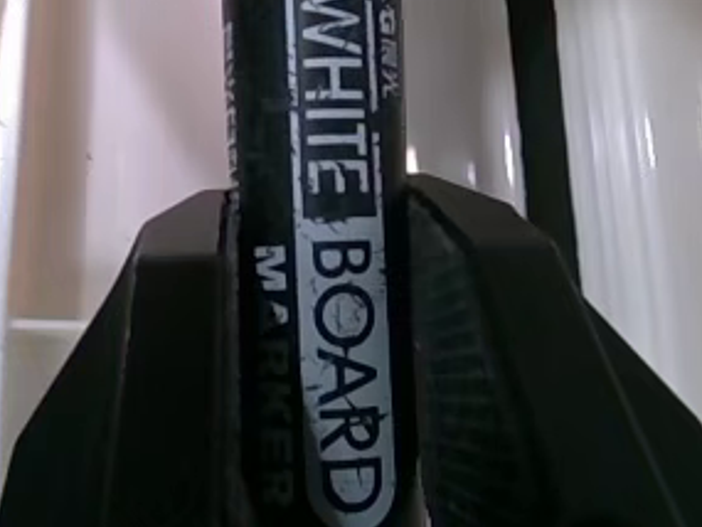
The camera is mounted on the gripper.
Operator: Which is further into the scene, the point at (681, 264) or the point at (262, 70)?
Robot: point at (681, 264)
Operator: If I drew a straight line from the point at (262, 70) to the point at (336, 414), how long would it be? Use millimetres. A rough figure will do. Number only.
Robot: 32
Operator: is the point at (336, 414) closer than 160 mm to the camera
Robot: yes
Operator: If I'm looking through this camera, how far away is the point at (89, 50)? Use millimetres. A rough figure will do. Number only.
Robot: 162
